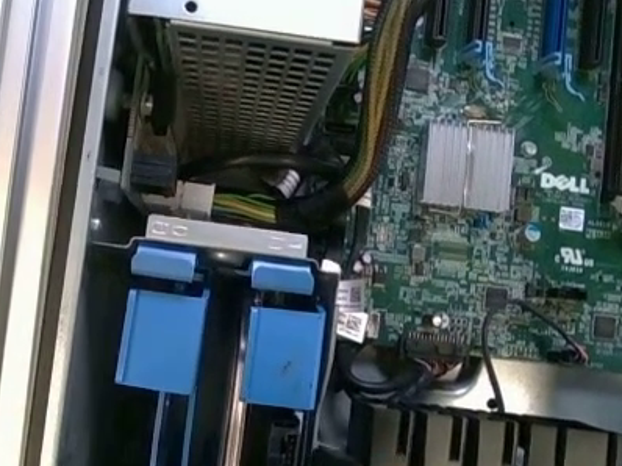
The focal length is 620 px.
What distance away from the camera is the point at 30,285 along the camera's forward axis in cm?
30.7

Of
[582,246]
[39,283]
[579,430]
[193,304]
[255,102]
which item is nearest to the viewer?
[193,304]

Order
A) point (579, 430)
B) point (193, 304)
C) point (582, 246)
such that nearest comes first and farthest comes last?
point (193, 304)
point (579, 430)
point (582, 246)

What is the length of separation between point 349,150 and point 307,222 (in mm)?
62

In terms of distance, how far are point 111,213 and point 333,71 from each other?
0.252 ft

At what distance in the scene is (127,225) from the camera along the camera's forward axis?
188 mm

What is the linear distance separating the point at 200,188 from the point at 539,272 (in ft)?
0.621

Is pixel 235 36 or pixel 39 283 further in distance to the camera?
pixel 39 283

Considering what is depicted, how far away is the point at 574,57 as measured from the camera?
1.114ft

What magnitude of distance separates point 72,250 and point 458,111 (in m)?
0.234

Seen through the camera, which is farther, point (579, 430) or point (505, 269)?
point (505, 269)

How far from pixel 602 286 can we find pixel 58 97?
0.983ft

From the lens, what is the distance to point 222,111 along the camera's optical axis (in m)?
0.234

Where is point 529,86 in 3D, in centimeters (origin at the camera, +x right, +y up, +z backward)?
(11.1, 7.4, -33.4)

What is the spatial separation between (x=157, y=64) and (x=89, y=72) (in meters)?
0.043

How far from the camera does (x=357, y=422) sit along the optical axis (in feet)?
0.807

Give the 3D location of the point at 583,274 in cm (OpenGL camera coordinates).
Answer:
(13.7, -2.2, -32.7)

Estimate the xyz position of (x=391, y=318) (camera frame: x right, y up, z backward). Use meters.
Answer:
(0.039, -0.042, -0.310)

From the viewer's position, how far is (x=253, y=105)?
222 millimetres

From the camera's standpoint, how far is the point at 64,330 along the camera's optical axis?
0.143 m

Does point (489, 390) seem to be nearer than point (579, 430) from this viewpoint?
No

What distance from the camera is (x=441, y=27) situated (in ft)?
1.063

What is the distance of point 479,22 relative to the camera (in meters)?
0.330
